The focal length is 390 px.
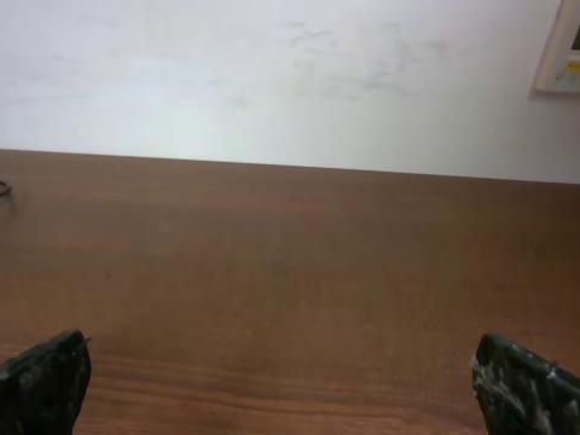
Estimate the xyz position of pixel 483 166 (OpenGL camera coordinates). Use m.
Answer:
(0.305, 0.081, -0.621)

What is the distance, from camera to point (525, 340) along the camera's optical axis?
335 mm

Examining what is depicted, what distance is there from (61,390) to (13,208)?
491mm

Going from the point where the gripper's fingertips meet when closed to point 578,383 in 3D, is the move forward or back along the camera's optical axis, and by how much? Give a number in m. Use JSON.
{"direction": "back", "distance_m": 0.026}

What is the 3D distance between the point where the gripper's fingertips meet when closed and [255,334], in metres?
0.237

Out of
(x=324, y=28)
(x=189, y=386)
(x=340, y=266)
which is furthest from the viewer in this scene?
(x=324, y=28)

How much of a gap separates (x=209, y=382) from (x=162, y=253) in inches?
6.81

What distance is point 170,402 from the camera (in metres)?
0.265

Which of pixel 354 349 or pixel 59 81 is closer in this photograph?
pixel 354 349

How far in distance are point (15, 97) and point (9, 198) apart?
19.5 centimetres

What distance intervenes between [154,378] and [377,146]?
0.463 metres

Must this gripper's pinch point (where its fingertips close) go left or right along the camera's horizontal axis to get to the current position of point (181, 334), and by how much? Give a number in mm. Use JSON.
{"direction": "left", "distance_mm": 86}

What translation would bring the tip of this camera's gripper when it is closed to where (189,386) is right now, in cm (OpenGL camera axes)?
(-7.0, -8.6, -18.2)

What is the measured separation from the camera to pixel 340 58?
548 millimetres

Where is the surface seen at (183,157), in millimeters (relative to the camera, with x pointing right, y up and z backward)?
(-173, 97, -629)

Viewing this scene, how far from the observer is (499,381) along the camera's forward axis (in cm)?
8.5

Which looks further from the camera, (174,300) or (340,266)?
(340,266)

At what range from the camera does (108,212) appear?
47.7cm

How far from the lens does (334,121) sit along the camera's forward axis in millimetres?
593

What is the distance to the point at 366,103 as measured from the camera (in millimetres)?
578

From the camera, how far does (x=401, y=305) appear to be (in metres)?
0.364

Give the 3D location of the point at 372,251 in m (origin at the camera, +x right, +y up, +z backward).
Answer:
(0.091, -0.038, -0.436)

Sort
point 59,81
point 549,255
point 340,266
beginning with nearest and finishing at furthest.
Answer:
point 340,266 → point 549,255 → point 59,81

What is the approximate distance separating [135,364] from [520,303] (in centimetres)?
34.5

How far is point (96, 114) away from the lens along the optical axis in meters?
0.598

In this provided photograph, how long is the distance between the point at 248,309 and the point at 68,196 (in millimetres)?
318

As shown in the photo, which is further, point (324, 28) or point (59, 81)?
point (59, 81)
